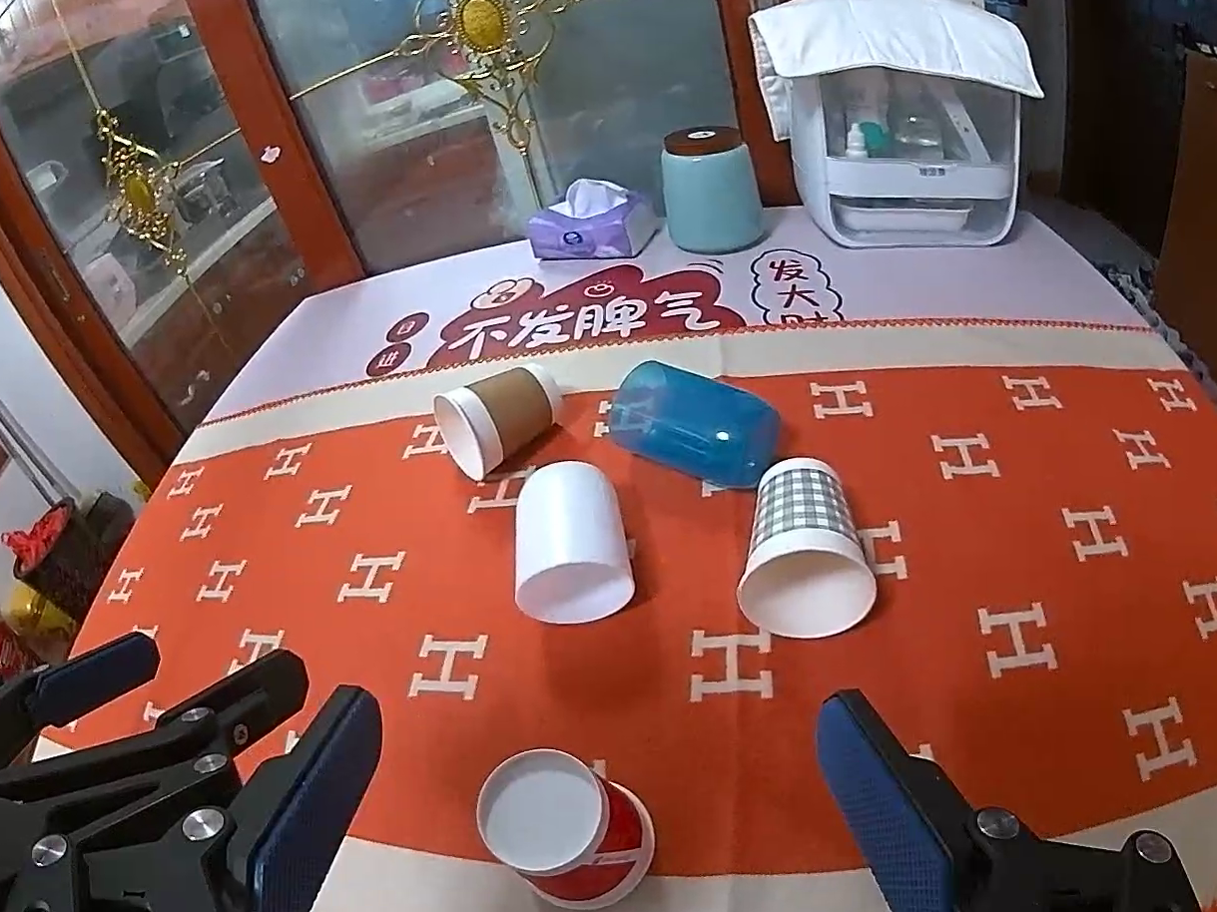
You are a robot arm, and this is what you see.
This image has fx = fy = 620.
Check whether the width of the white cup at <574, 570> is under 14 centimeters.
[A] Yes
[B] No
[A] Yes
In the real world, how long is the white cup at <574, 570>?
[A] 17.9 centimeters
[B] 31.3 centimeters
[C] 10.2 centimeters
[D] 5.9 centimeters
[C] 10.2 centimeters
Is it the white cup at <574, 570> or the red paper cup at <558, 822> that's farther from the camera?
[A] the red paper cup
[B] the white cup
[B] the white cup
